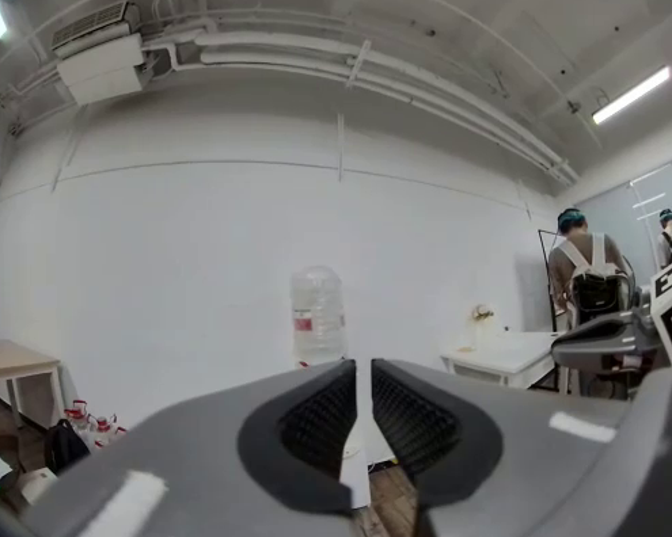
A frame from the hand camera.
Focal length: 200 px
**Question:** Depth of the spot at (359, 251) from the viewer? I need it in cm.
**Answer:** 129.6 cm.

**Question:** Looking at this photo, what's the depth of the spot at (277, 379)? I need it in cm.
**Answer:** 8.9 cm.

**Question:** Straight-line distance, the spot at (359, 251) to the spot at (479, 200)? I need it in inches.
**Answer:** 56.9 in.

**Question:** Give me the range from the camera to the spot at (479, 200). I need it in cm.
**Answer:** 166.5 cm.

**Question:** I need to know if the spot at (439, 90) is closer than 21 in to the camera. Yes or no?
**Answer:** No.

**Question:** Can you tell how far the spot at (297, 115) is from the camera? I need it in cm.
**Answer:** 142.8 cm.

